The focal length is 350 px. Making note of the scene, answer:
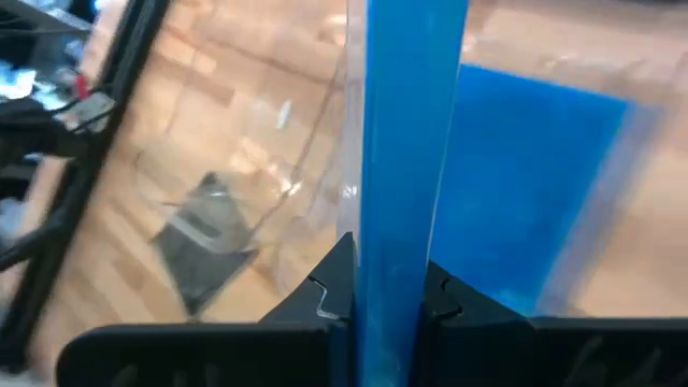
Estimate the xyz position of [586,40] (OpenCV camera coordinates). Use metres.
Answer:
(0.183, -0.116, 0.259)

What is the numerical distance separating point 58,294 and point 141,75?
1.245 ft

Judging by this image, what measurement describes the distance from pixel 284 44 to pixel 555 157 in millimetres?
308

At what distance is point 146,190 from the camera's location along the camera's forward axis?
1.605 ft

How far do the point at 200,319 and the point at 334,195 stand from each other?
0.227 metres

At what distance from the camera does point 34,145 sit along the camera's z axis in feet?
1.526

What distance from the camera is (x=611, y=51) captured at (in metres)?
0.251

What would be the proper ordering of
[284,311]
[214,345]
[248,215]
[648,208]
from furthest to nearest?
[248,215]
[648,208]
[284,311]
[214,345]

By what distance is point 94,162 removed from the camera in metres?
0.546

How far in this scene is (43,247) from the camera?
0.560 m

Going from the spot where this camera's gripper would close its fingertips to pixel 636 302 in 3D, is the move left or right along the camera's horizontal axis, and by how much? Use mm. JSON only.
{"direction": "right", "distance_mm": 185}

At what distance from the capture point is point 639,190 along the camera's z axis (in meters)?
0.235

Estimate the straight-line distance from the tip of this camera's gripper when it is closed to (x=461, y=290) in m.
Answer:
0.043

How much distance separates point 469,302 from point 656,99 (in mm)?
272

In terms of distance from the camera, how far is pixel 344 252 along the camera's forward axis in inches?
3.53

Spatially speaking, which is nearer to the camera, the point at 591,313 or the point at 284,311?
the point at 284,311

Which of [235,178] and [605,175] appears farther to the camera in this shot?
[235,178]

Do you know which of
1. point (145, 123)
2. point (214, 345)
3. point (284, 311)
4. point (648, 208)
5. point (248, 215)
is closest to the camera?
point (214, 345)

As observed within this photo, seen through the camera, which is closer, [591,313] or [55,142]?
[591,313]

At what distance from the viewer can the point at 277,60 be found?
0.402 meters

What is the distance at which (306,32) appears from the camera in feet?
1.266

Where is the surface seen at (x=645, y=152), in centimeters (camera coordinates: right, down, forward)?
(20.7, -2.9, 23.6)

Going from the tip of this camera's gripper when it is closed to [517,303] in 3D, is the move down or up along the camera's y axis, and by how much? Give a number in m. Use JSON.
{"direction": "down", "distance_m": 0.048}

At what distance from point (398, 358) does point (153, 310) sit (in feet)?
1.571

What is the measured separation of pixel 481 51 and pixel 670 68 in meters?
0.126

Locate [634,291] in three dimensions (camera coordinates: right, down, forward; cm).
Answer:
(19.5, 6.5, 23.0)

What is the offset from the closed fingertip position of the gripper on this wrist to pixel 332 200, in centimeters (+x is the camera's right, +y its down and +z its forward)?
(-2.0, -1.3, 23.8)
